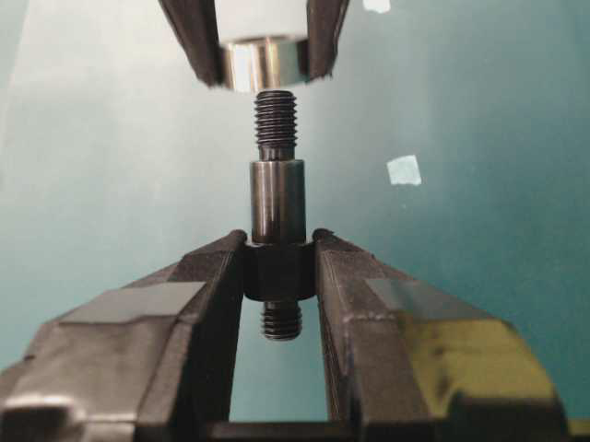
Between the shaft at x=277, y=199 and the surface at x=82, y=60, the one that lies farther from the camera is the surface at x=82, y=60.
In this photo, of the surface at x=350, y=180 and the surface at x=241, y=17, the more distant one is the surface at x=241, y=17.
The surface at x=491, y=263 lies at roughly 210 millimeters from the camera.
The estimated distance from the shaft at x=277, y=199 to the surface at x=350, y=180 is 84 millimeters.
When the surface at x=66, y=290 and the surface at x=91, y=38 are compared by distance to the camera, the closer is the surface at x=66, y=290.
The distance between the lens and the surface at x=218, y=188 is 243 millimeters.
